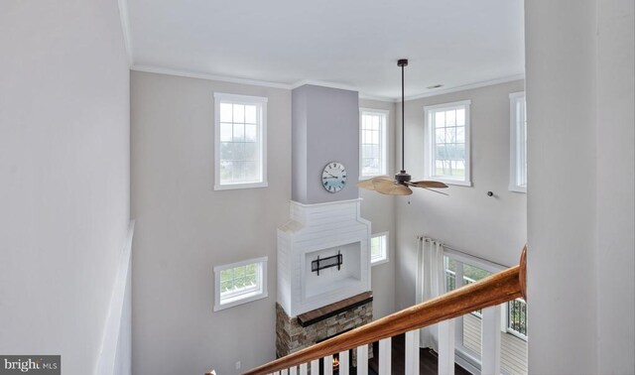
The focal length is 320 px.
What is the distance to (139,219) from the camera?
4105mm

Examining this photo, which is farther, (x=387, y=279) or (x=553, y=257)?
(x=387, y=279)

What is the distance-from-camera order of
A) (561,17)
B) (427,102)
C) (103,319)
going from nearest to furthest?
(561,17) → (103,319) → (427,102)

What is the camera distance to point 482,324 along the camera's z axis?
72cm

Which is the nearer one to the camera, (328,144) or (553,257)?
(553,257)

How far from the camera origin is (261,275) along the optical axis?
5148 mm

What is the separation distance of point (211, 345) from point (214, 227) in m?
1.75

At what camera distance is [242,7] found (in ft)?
8.38

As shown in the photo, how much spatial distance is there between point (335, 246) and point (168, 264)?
2.60 metres

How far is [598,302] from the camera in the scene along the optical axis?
407 mm

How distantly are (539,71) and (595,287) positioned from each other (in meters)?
0.31

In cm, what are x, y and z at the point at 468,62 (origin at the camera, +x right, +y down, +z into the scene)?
(194, -161, 407)

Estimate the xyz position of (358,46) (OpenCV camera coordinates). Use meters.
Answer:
(0.45, -1.53, 3.45)

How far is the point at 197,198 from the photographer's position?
4535 mm

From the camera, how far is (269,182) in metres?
5.14

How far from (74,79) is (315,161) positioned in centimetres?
405

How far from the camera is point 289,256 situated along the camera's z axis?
490 cm

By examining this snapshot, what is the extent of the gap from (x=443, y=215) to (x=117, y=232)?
5.20 meters

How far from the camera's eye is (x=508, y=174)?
490 cm

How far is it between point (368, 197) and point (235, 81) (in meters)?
3.34

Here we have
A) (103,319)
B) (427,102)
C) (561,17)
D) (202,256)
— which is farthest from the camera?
(427,102)

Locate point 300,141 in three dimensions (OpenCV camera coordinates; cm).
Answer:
(-28, -74, 509)

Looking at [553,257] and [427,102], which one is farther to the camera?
[427,102]
